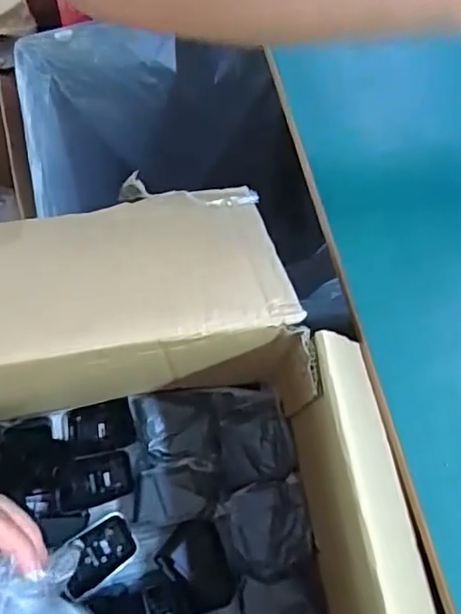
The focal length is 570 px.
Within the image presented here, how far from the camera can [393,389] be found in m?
0.637

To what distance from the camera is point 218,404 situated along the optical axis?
1.779ft

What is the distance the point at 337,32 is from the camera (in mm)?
359

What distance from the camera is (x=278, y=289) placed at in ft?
1.188

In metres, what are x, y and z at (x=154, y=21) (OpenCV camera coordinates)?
(-0.052, -0.194, 0.373)

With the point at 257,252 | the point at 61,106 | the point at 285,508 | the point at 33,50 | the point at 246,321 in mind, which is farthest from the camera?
the point at 61,106

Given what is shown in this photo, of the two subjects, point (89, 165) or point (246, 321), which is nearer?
point (246, 321)

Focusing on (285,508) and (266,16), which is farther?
(285,508)

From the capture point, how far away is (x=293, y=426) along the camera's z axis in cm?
51.9

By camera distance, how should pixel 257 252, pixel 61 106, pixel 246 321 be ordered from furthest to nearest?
pixel 61 106 → pixel 257 252 → pixel 246 321

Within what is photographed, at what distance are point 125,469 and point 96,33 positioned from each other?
47.7cm

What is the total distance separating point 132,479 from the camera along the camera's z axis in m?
0.543

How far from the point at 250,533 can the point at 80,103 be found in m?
0.538

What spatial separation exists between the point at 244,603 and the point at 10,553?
0.735ft

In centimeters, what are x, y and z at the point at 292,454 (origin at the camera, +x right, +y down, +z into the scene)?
(5.5, 12.9, 52.1)

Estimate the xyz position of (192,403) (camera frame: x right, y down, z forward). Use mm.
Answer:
(-35, 87, 537)

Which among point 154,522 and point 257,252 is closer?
point 257,252

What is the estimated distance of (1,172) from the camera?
0.992 metres

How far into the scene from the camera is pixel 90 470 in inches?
21.96

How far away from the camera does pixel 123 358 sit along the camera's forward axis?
0.374m

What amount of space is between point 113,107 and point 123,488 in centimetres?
45.8

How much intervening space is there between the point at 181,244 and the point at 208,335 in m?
0.095

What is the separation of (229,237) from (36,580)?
0.253 meters
